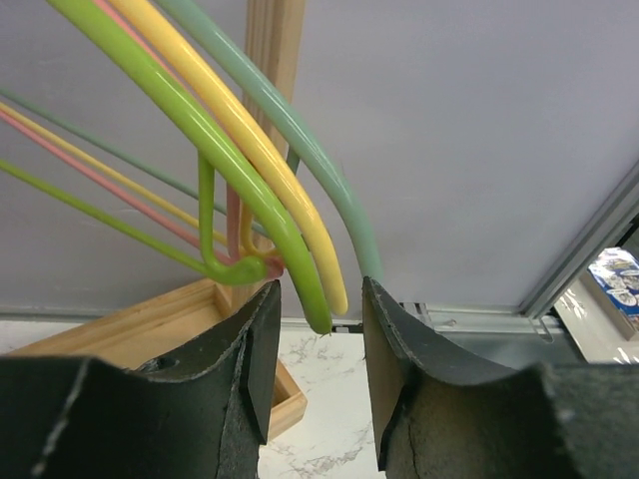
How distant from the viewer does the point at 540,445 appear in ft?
0.105

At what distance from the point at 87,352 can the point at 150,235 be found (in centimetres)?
17.0

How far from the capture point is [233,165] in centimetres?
13.0

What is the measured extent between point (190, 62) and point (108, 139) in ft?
1.194

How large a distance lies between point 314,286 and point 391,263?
483 mm

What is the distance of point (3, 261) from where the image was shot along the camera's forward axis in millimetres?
529

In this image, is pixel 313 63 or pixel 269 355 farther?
pixel 313 63

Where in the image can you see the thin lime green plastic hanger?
(251, 191)

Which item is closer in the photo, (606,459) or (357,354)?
(606,459)

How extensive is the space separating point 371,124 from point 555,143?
0.245 meters

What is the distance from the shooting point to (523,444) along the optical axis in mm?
34

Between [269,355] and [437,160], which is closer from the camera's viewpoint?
[269,355]

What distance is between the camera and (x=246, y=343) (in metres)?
0.089

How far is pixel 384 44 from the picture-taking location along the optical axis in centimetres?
39.3

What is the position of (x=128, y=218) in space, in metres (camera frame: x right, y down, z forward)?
(-0.254, -0.030, 0.501)

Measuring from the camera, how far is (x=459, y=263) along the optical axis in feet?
2.075

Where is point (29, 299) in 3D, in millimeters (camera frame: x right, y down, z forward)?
(-444, 88, 581)

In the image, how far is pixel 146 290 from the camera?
59.4 centimetres
